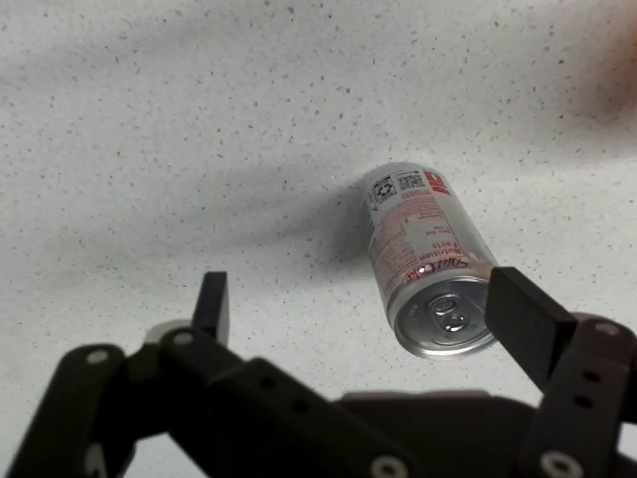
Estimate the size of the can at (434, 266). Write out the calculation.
Real size: about 11.1 cm
Edge pixels: (404, 162), (460, 356)
Size in pixels = sqrt((460 - 404)^2 + (356 - 162)^2) = 202 px
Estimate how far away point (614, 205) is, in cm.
30.7
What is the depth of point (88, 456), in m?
0.082
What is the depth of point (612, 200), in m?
0.304
